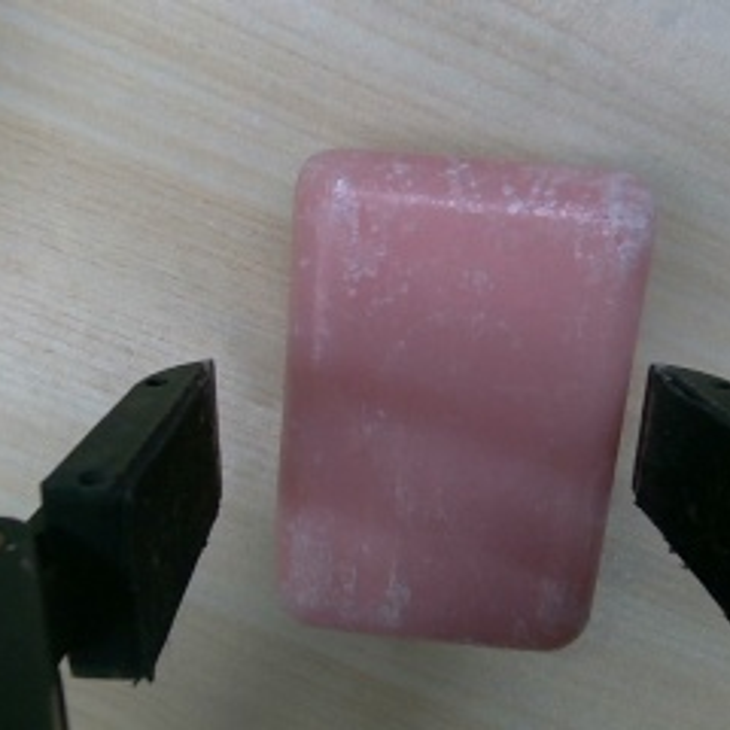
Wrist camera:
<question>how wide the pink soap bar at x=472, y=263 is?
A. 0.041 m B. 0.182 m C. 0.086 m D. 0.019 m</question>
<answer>A. 0.041 m</answer>
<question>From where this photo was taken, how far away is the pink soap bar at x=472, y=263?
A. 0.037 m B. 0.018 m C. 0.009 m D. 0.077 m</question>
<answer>D. 0.077 m</answer>
